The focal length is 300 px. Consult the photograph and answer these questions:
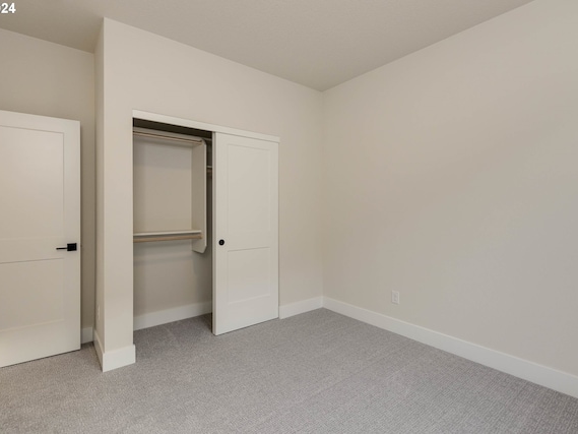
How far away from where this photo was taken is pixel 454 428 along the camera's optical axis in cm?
176

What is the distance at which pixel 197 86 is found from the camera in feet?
9.81

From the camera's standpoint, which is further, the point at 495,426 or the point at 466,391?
the point at 466,391

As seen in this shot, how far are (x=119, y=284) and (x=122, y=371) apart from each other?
69 centimetres

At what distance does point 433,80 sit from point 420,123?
0.40m

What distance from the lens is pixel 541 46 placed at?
2.20 metres

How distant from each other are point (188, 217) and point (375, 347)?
8.20 feet

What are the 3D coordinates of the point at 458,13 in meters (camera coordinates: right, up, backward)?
(1.36, 1.63, -2.38)

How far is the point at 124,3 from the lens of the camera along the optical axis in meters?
2.31

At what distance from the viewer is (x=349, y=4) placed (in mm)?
2298

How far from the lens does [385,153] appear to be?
327 cm

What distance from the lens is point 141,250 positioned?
3318 mm

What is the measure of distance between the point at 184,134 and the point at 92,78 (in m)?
0.98

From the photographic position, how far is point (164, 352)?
2.75 m

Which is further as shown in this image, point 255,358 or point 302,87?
point 302,87

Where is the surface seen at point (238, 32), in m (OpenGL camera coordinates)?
(-0.45, 1.64, -2.68)

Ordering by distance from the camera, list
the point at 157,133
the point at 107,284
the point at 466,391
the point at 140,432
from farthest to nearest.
the point at 157,133 → the point at 107,284 → the point at 466,391 → the point at 140,432

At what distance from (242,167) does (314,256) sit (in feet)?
5.02

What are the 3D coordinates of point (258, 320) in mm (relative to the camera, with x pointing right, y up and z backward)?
(-347, -1184, -3447)

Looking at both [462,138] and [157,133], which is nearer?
[462,138]

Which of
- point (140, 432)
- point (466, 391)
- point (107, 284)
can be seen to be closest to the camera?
point (140, 432)

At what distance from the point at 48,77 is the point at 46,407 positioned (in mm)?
2746

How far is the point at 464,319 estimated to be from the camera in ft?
8.66
